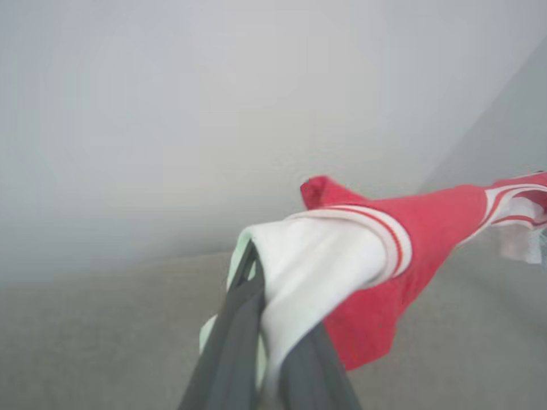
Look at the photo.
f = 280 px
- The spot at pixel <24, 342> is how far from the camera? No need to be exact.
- 22 cm.
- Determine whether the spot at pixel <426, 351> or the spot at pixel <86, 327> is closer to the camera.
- The spot at pixel <86, 327>.
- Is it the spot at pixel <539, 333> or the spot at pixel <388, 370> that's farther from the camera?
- The spot at pixel <539, 333>.
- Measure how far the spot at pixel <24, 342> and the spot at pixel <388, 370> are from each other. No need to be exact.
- 34 cm.
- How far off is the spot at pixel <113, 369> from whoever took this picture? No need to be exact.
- 22 cm.
